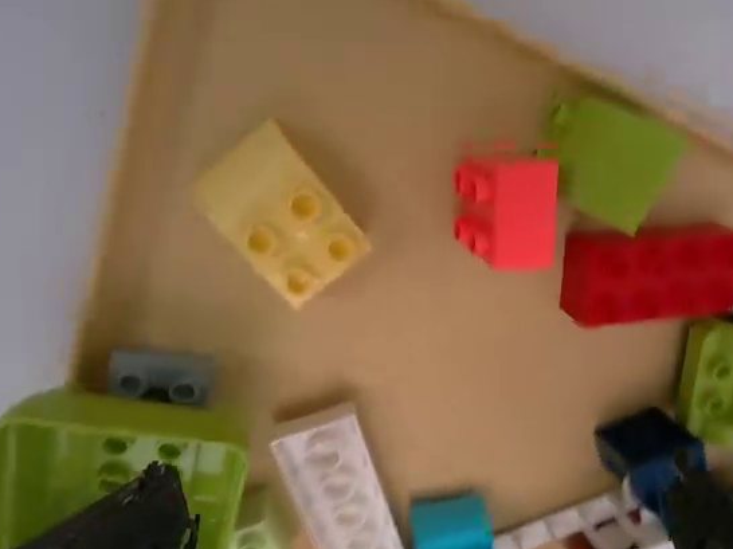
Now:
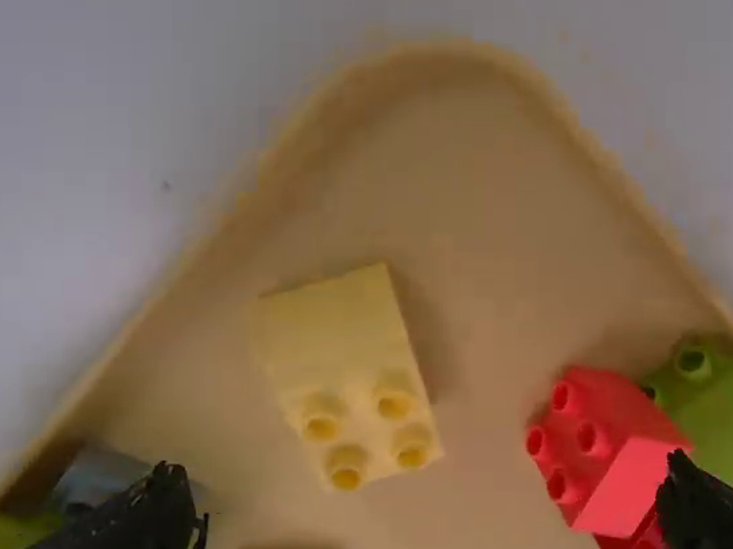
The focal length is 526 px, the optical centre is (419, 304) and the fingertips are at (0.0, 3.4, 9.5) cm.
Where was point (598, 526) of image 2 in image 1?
[517, 261]
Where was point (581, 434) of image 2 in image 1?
[471, 193]
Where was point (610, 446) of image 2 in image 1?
[490, 186]
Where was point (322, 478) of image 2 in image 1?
[280, 290]
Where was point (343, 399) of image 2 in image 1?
[269, 219]
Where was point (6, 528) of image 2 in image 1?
[88, 399]
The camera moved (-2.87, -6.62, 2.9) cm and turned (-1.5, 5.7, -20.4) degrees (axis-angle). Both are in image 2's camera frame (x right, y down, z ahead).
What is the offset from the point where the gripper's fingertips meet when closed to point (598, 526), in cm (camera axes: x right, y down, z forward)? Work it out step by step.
In image 1: (517, 261)
Lens distortion: small
Corrected for the turn = (517, 261) rotated by (1.5, -5.7, 20.4) degrees = (476, 275)
Parallax in y = 275 - 526 = -251 px
Pixels from centre = 275 - 304 = -29 px
Depth = (focal length × move down - pixels from centre × move ahead) / parallax = (526 × (-6.62) - (-29) × 2.9) / (-251) = (-3482.12 - (-84.1)) / (-251) = -3398.02 / (-251) = 13.5 cm
Right of the camera = (x - centre x) × depth / focal length = (598 - 419) × 13.5 / 526 = 4.6 cm
Down from the camera = (y - centre y) × depth / focal length = (526 - 304) × 13.5 / 526 = 5.7 cm
From the fingertips = (right, down, depth) - fingertips = (4.6, 5.7, 13.5) - (0.0, 3.4, 9.5) = (4.6, 2.3, 4.0) cm
Would the fingertips close on that exact spot? no
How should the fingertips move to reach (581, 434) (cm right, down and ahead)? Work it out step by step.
In image 1: (471, 193)
Lens distortion: small
Corrected for the turn = (471, 193) rotated by (1.5, -5.7, 20.4) degrees = (457, 196)
Parallax in y = 196 - 434 = -238 px
Pixels from centre = 196 - 304 = -108 px
Depth = (focal length × move down - pixels from centre × move ahead) / parallax = (526 × (-6.62) - (-108) × 2.9) / (-238) = (-3482.12 - (-313.2)) / (-238) = -3168.92 / (-238) = 13.3 cm
Right of the camera = (x - centre x) × depth / focal length = (581 - 419) × 13.3 / 526 = 4.1 cm
Down from the camera = (y - centre y) × depth / focal length = (434 - 304) × 13.3 / 526 = 3.3 cm
From the fingertips = (right, down, depth) - fingertips = (4.1, 3.3, 13.3) - (0.0, 3.4, 9.5) = (4.1, -0.1, 3.8) cm
Would the fingertips close on that exact spot? no
